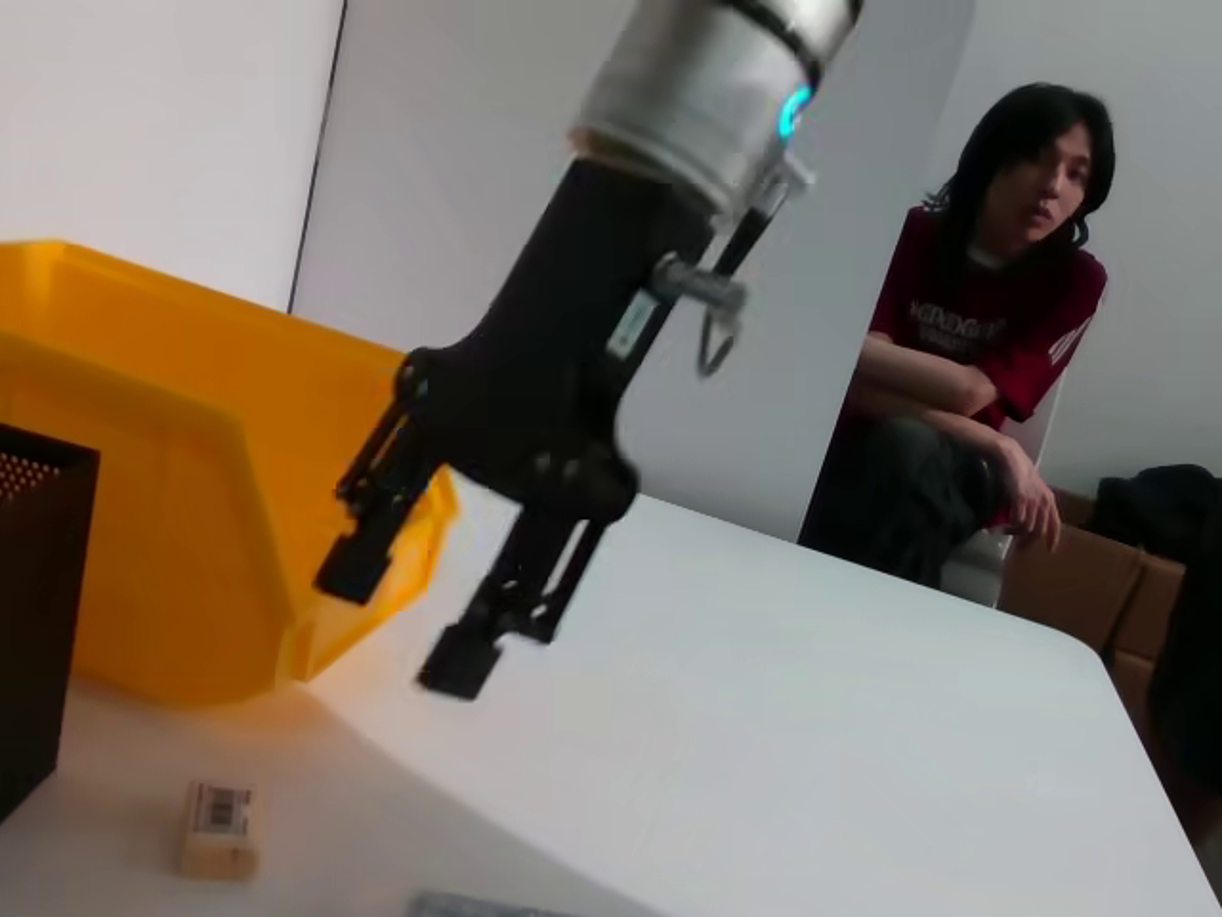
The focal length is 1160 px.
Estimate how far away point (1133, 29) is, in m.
2.595
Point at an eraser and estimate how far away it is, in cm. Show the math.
Pixel: (222, 831)
Edge pixels: (217, 880), (228, 785)
Span in pixels = √((228 - 217)² + (880 - 785)²) = 96 px
Real span ≈ 3.0 cm
Depth = focal length · real span / span in pixels = 1160 · 3.0 / 96 = 36.2 cm
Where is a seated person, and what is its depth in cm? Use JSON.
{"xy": [976, 365], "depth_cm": 177.2}
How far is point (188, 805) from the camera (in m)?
0.358
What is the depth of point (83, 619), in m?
0.422
